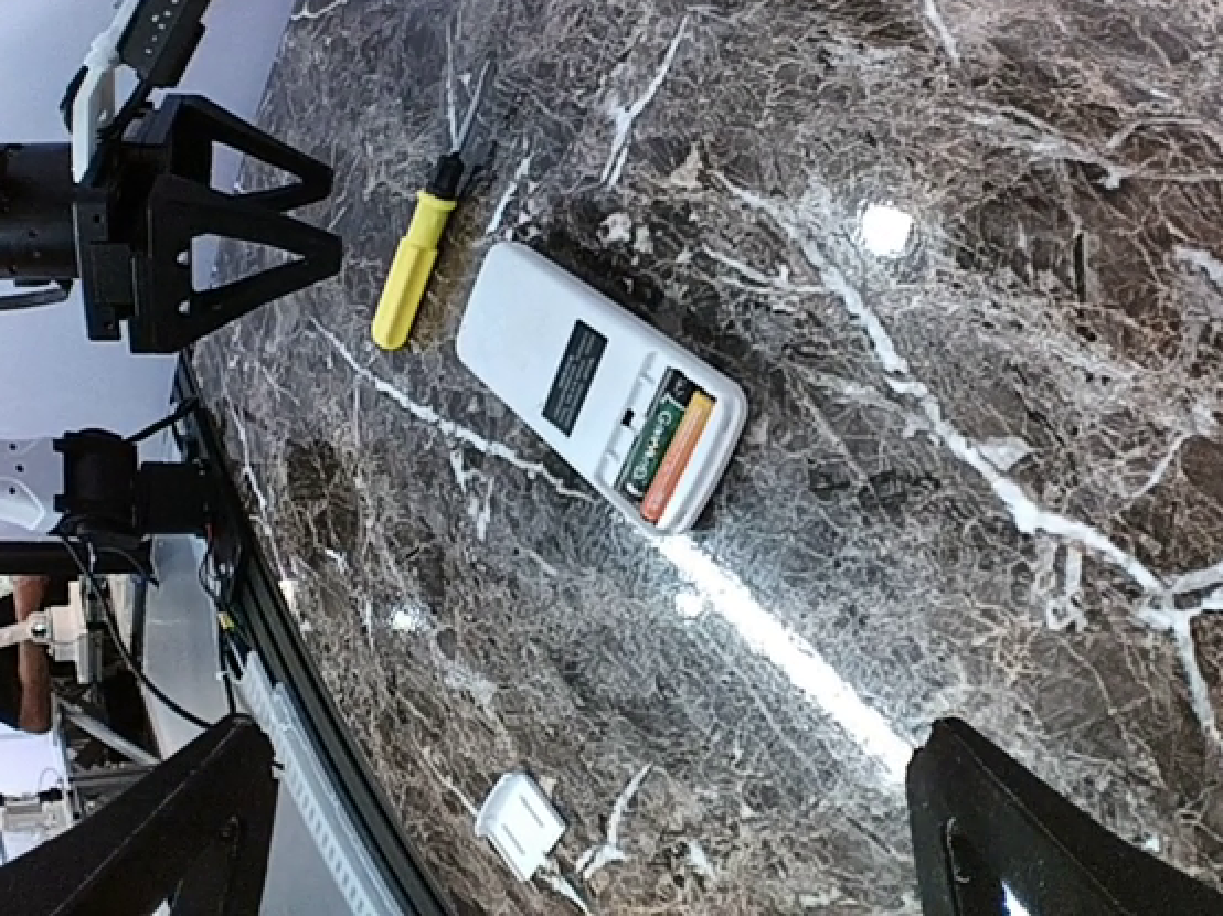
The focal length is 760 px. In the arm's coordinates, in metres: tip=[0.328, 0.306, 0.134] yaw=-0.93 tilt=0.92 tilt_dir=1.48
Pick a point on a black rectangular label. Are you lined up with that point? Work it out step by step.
Black rectangular label: pixel (581, 358)
Going straight down, the gripper lands at: (924, 620)
Gap right in the image ≈ -0.109 m
Gap up in the image ≈ 0.080 m
Image right, in the arm's axes = (cos(yaw), sin(yaw)) = (cos(-0.93), sin(-0.93)) = (0.598, -0.802)
Image up, in the arm's axes = (-sin(yaw), cos(yaw)) = (0.802, 0.598)
Move = gap right · image right + gap up · image up = -0.109 · (0.598, -0.802) + 0.080 · (0.802, 0.598) = (-0.001, 0.135) m
New position = tip + move = (0.328, 0.306) + (-0.001, 0.135) = (0.327, 0.441) m
Length of the move = √((-0.001)² + 0.135²) = 0.135 m
Lined up (within 0.02 m)? 0.135 ≥ 0.02, so no
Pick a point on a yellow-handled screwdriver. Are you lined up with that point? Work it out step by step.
Yellow-handled screwdriver: pixel (416, 259)
Going straight down, the gripper lands at: (924, 620)
Gap right in the image ≈ -0.226 m
Gap up in the image ≈ 0.141 m
Image right, in the arm's axes = (cos(yaw), sin(yaw)) = (cos(-0.93), sin(-0.93)) = (0.598, -0.802)
Image up, in the arm's axes = (-sin(yaw), cos(yaw)) = (0.802, 0.598)
Move = gap right · image right + gap up · image up = -0.226 · (0.598, -0.802) + 0.141 · (0.802, 0.598) = (-0.022, 0.266) m
New position = tip + move = (0.328, 0.306) + (-0.022, 0.266) = (0.306, 0.572) m
Length of the move = √((-0.022)² + 0.266²) = 0.267 m
Lined up (within 0.02 m)? 0.267 ≥ 0.02, so no
